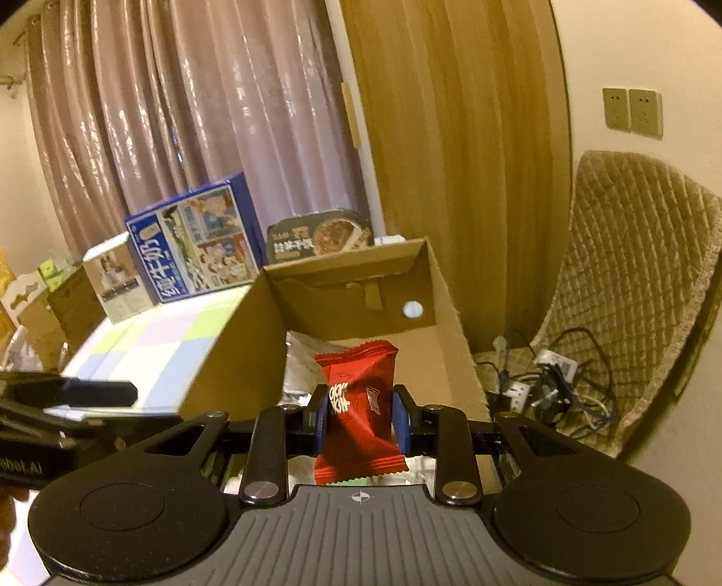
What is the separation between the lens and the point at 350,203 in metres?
1.51

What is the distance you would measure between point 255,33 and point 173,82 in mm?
445

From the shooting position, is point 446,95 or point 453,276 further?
point 453,276

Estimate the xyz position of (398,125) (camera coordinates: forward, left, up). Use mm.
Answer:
(630, -81, 389)

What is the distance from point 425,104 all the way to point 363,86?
0.13 metres

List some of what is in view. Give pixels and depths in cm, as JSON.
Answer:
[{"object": "box", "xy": [226, 361], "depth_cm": 30.3}, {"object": "packet", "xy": [359, 397], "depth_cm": 12.6}]

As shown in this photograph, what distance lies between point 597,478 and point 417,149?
721 millimetres

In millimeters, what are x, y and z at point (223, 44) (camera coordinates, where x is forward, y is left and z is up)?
(1083, 618, 1218)

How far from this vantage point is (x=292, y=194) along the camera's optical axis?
150.1 centimetres

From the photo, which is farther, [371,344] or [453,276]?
[453,276]

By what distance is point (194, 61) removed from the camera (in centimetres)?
110.1

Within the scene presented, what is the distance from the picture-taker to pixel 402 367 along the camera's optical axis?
0.41 m

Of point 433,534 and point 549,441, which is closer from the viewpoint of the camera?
point 433,534

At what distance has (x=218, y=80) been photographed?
1.20 m

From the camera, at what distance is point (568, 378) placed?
0.64m

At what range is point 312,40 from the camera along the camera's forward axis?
1.09m

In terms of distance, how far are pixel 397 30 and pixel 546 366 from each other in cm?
77.2

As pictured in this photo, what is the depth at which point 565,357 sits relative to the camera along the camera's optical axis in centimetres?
72.8
